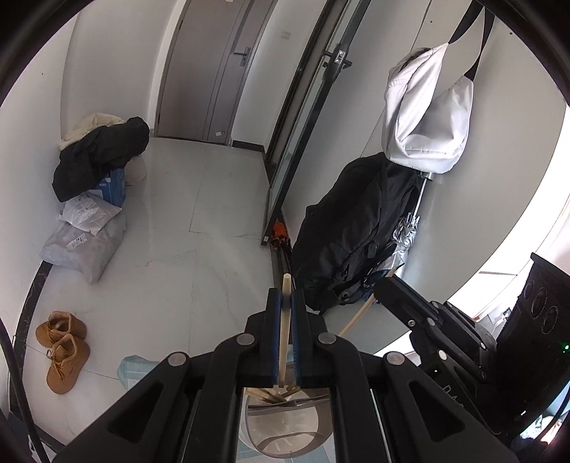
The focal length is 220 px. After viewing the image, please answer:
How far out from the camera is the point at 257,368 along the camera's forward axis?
67 mm

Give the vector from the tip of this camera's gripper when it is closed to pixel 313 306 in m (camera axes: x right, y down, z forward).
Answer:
(0.084, 0.147, 0.477)

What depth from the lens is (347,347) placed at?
0.070 m

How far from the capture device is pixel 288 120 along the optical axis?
173.8cm

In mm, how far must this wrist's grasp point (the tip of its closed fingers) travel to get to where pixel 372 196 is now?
355

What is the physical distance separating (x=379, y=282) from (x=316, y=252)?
1.296 feet

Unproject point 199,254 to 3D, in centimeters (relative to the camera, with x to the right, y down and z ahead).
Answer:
(-41.0, 5.6, 100.6)

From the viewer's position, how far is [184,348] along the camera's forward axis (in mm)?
668

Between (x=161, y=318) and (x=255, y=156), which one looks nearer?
(x=161, y=318)

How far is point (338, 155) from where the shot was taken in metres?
0.780

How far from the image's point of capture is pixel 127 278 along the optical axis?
0.757m

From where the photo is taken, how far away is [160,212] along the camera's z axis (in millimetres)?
1109

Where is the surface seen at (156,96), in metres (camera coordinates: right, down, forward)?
(-1.262, -1.445, 1.527)

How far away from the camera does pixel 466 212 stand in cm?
31.9

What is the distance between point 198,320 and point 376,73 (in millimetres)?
1130

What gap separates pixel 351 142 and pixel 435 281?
1.823 feet

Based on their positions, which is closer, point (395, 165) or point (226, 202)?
point (395, 165)

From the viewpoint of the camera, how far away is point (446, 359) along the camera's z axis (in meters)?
0.079

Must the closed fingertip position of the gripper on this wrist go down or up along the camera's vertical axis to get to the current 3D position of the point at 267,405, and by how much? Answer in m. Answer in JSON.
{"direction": "down", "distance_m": 0.131}

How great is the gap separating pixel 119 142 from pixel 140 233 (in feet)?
1.552

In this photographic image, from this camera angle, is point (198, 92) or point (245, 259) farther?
point (198, 92)

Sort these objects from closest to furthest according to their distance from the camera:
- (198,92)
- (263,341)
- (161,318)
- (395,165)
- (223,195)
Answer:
(263,341), (395,165), (161,318), (223,195), (198,92)

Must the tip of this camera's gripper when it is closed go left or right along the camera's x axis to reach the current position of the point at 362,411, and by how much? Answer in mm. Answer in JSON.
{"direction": "right", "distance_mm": 21}

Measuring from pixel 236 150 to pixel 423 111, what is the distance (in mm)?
2099

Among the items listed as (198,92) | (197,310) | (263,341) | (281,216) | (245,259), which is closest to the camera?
(263,341)

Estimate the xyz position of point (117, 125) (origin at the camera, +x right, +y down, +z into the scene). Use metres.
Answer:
(-0.753, -0.531, 0.666)

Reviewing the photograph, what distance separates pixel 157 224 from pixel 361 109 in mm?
1104
